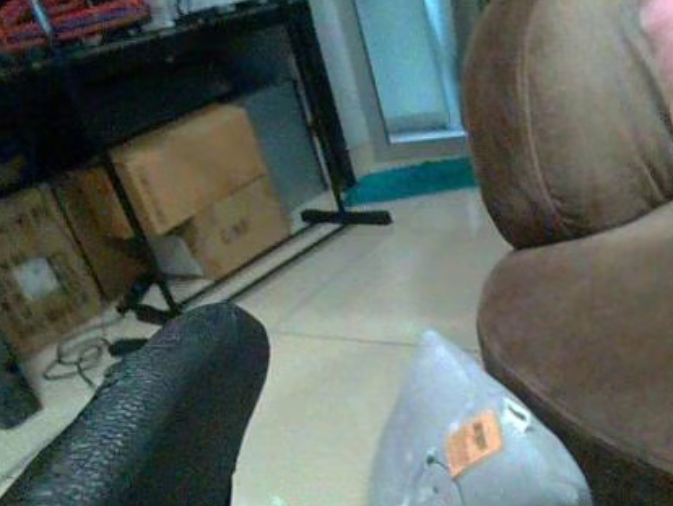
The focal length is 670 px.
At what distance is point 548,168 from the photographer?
2.183 ft

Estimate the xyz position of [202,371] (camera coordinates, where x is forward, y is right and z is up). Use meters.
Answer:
(0.078, -0.015, -0.014)

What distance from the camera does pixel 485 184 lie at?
704 mm

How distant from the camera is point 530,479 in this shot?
0.428 metres

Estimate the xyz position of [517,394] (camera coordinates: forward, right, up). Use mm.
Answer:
(550, 155, -121)

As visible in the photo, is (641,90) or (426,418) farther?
(641,90)

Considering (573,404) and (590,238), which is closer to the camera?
(573,404)

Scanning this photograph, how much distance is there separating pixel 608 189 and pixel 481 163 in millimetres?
138

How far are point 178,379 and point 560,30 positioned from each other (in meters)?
0.690

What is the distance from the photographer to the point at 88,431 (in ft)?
0.221

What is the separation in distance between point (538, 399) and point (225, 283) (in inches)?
57.05

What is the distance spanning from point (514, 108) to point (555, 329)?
9.58 inches

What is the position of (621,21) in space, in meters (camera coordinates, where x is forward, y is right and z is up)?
(0.691, 0.304, 0.246)

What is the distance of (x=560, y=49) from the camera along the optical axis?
66.7cm

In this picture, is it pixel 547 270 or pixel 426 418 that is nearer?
pixel 426 418

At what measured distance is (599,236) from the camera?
0.653 meters

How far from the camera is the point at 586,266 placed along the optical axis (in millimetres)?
599

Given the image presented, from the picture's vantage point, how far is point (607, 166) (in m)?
0.680

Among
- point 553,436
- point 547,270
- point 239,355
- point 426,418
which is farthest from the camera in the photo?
point 547,270

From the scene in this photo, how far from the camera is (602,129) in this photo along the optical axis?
675 mm

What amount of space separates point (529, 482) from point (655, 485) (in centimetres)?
8.6

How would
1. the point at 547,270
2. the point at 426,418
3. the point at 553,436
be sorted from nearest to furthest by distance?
1. the point at 553,436
2. the point at 426,418
3. the point at 547,270

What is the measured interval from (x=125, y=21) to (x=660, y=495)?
1.441 meters
